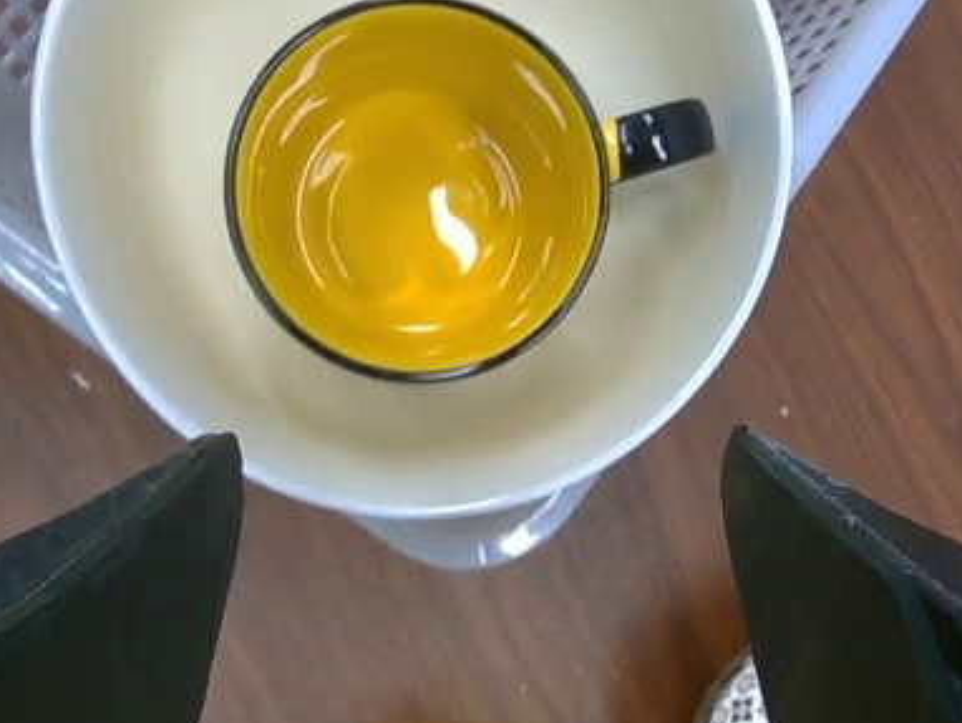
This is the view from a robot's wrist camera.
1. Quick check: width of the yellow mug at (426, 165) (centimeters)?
8.7 cm
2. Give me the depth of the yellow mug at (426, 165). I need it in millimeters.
266 mm
